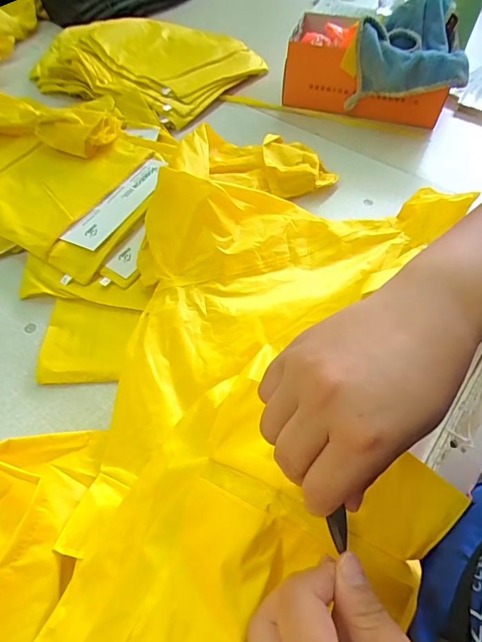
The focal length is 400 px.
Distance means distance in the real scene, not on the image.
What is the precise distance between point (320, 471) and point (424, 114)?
86.9 centimetres

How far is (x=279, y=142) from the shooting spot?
26.38 inches

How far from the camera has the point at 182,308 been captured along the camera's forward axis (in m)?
0.452

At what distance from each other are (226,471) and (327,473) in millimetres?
97

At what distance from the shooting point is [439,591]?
0.943ft

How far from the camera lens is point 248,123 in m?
0.826

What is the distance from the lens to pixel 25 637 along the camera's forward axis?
303mm

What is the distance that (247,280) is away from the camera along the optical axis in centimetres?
48.9

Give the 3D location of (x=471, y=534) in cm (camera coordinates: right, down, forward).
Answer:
(17.2, 15.9, 30.1)

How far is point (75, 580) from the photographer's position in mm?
320

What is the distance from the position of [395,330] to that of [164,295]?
0.312 m

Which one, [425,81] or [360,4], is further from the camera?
[360,4]

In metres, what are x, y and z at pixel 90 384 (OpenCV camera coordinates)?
(-0.172, 0.072, 0.463)

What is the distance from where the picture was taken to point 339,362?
188 millimetres

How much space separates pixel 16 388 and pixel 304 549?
0.371 metres

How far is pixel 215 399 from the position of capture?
32.5cm

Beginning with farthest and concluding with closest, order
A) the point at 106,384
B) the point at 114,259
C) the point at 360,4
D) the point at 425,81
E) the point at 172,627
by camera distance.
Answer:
the point at 360,4, the point at 425,81, the point at 114,259, the point at 106,384, the point at 172,627

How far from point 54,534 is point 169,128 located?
673 mm

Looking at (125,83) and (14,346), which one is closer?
(14,346)

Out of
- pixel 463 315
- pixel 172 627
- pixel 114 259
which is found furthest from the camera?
pixel 114 259

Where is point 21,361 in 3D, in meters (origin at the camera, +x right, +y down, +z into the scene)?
(-0.263, 0.048, 0.484)

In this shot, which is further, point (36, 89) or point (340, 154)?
point (36, 89)

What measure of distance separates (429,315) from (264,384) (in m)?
0.091
